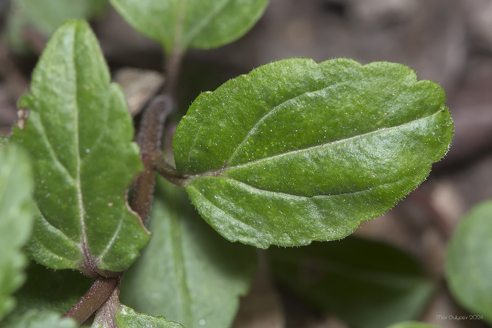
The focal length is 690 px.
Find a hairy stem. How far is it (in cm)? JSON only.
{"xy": [141, 186], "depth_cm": 6.7}
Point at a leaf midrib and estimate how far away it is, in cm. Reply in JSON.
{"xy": [298, 150], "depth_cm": 6.0}
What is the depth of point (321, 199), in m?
0.059
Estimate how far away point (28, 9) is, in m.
0.092
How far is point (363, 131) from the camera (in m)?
0.058
